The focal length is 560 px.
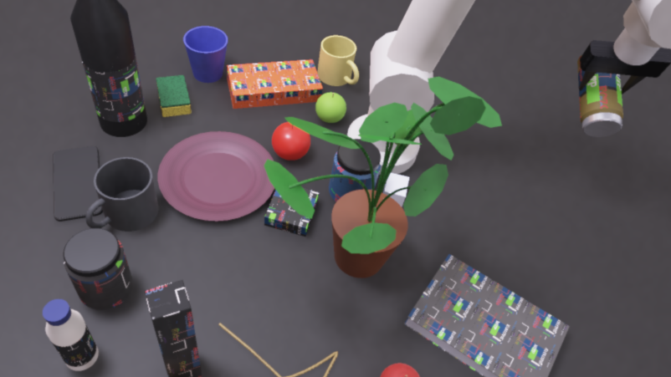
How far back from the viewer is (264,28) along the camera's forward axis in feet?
4.294

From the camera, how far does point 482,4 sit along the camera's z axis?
1494mm

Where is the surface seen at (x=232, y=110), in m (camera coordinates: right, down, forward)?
(-0.209, -0.157, 1.123)

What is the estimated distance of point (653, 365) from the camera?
34.86 inches

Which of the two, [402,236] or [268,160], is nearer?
[268,160]

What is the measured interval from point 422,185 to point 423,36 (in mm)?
242

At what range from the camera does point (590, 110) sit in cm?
93.3

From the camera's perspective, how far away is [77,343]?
707mm

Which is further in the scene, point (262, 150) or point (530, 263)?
point (262, 150)

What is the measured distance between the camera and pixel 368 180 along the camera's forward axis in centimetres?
94.6

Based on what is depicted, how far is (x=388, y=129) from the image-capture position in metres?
0.680

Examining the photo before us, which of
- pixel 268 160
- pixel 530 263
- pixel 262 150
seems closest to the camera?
pixel 268 160

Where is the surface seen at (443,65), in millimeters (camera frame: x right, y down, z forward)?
(250, -286, 1305)

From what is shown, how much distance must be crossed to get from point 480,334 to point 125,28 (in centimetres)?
74.0

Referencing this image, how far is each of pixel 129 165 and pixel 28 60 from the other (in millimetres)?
436

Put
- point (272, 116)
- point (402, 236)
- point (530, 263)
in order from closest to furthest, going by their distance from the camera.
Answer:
point (402, 236)
point (530, 263)
point (272, 116)

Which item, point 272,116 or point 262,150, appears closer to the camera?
point 262,150

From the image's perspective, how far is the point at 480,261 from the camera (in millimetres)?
969

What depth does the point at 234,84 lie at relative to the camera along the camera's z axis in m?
1.118

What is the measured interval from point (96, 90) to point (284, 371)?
575 millimetres

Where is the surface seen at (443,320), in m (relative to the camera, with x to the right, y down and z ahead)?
(0.166, 0.203, 0.859)

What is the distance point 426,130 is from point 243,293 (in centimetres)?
38.9

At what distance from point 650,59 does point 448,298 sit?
1.557ft
